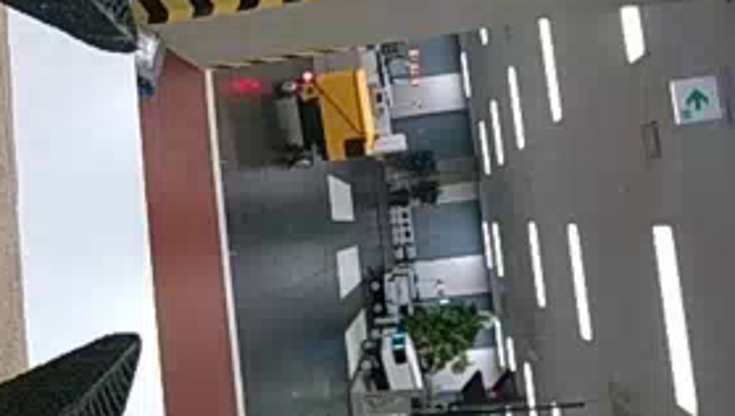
Operator: Now find how far the spot at (x=704, y=190) is from the spot at (x=88, y=333). I need it in m.
Robot: 3.56 m
Operator: How far is the spot at (x=596, y=1) from where the picture was taken? I need it in m.
Robot: 2.64 m
Operator: Less than 0.9 m from the camera: is that where the spot at (x=88, y=333) is? True or false?
Robot: True
Operator: Give the depth of the spot at (x=159, y=393) relative to the camera. I need it in m.
Robot: 0.58 m
Operator: Find the distance between the spot at (x=267, y=227) and the camera. I need it in m.
Robot: 4.21 m
Operator: What is the depth separation between the spot at (x=704, y=190) and the spot at (x=588, y=222), the farther of the two? I need it in m.
Robot: 2.46 m
Operator: Camera-to-spot at (x=19, y=177) range? I need it in m.
Robot: 0.41 m
Operator: how far is the spot at (x=588, y=222) from the spot at (x=19, y=177) in real life
I need it in m.
Robot: 5.89 m
